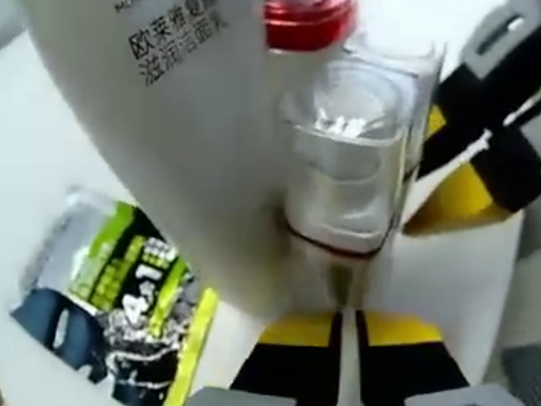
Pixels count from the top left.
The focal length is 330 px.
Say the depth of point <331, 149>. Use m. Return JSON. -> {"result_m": 0.06}
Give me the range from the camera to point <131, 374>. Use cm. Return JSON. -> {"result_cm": 14}
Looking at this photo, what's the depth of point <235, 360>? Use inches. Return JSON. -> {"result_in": 6}
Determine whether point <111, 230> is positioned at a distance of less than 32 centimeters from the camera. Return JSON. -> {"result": true}
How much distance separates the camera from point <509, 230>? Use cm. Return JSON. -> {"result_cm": 16}
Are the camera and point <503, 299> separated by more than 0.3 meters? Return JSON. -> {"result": false}
